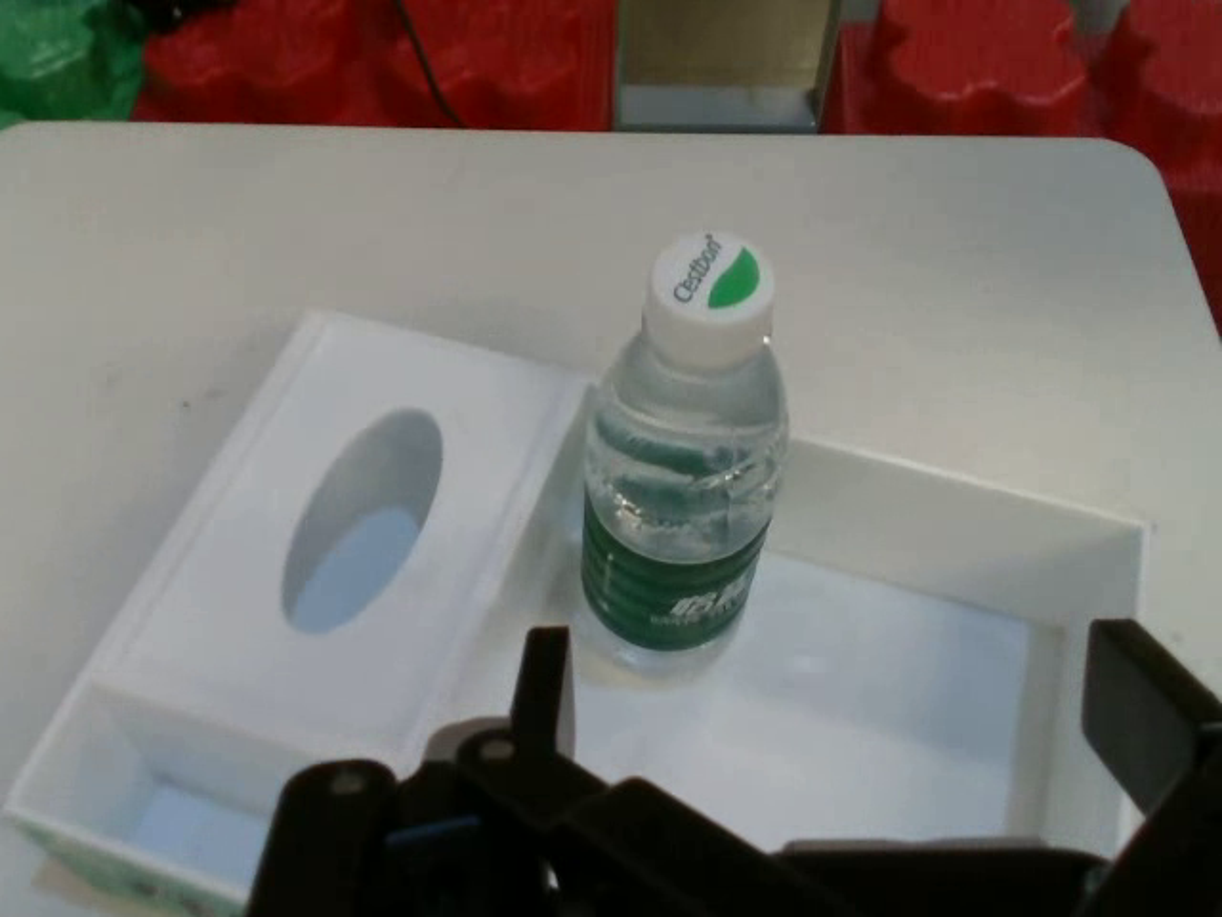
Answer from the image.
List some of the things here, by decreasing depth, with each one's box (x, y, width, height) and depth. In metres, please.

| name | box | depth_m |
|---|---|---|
| green plastic block | [0, 0, 143, 126] | 0.725 |
| red plastic block | [136, 0, 479, 130] | 0.709 |
| red plastic block | [1094, 0, 128, 329] | 0.699 |
| red plastic block | [829, 0, 259, 136] | 0.698 |
| white tissue box organizer | [6, 315, 1140, 602] | 0.451 |
| clear plastic water bottle | [582, 231, 207, 443] | 0.309 |

